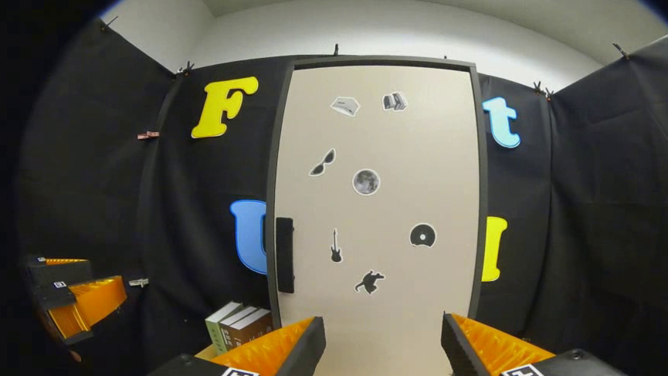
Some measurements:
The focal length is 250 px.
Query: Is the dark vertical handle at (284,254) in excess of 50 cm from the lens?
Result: no
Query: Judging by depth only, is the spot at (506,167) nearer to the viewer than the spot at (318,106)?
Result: no
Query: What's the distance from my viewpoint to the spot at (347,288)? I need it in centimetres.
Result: 36.6
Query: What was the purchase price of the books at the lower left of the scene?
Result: The purchase price of the books cannot be determined from the photograph.
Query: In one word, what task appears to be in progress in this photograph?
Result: Opening
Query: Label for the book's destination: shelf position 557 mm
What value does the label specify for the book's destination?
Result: The label specifies 557 mm.
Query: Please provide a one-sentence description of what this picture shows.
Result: The picture shows a beige door or panel with a dark frame and several black-and-white stickers, surrounded by black fabric bearing yellow and blue letters, with black and orange gripper parts visible at the bottom and left edges.
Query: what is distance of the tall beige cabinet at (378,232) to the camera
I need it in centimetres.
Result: 36.4
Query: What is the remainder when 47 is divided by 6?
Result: The remainder is 5.
